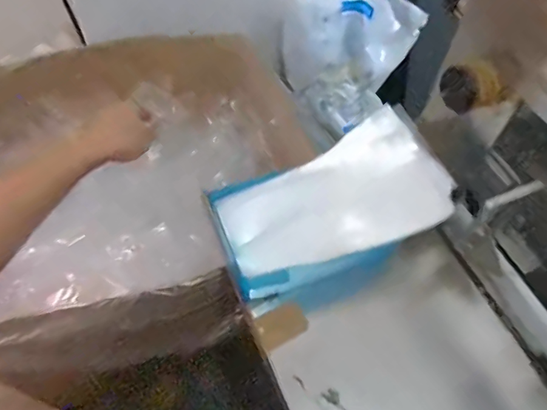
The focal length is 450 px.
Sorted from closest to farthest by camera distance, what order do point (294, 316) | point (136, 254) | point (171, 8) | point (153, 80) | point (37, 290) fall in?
point (294, 316) → point (37, 290) → point (136, 254) → point (153, 80) → point (171, 8)

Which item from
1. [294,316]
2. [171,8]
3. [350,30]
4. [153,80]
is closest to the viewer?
[294,316]

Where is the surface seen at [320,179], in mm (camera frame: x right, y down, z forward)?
(55, -30, 521)

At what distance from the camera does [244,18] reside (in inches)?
52.95

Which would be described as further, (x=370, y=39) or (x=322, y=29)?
(x=370, y=39)

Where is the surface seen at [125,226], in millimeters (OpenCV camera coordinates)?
(-277, 41, 848)

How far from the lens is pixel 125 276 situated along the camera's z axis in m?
0.835

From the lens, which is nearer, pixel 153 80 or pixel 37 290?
pixel 37 290

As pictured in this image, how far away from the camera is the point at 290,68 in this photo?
4.414 feet

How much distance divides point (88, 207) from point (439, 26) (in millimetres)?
1272

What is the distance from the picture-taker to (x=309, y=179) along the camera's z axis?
0.521m

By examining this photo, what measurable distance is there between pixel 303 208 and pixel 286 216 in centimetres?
2.1

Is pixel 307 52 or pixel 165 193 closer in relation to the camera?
pixel 165 193

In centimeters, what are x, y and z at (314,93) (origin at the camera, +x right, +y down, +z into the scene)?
(13.1, -35.4, 141.3)

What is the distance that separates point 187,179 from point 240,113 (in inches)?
11.28

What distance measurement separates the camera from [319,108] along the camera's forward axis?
144.9 centimetres

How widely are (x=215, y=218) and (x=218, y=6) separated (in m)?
0.946

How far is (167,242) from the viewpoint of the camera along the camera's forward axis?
0.863 metres

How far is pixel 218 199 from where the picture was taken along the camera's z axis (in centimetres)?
52.0

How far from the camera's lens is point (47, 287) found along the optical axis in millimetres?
761

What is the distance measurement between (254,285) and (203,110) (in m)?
0.593

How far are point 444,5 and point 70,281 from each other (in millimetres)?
1384

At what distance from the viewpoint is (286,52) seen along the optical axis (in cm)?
132.9
